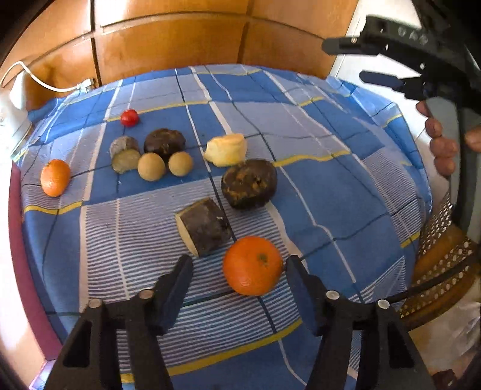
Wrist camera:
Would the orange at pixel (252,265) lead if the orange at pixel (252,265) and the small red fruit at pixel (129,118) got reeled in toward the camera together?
yes
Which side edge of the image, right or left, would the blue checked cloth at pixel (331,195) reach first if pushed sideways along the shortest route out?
right
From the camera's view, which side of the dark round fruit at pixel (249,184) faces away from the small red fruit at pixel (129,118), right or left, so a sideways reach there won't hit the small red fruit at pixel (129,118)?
right
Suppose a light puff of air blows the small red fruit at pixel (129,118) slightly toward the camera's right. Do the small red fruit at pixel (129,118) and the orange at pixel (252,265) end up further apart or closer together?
closer together
